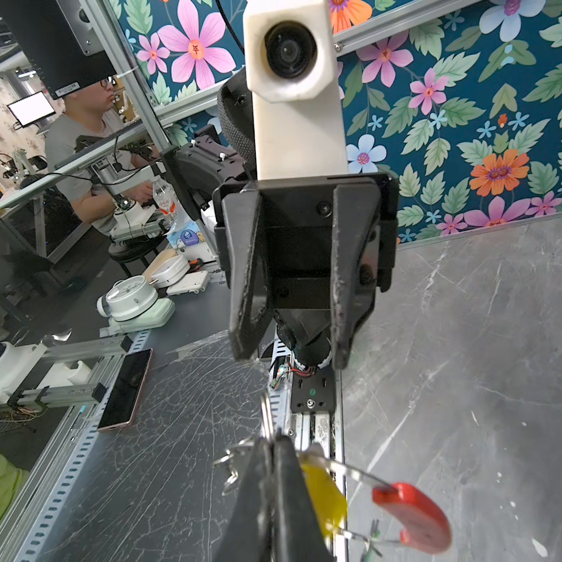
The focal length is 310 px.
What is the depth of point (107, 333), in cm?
78.8
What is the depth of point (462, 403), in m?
0.425
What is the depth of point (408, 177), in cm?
67.2
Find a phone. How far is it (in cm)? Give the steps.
Position in the image: (120, 410)
Opposite edges: (114, 428), (138, 351)
Size in pixels = √((138 - 114)² + (428 - 351)²) = 81 px
Actual size ≈ 15.5 cm
Distance from the camera = focal length × actual size / size in pixels = 310 × 15.5 / 81 = 59.3 cm
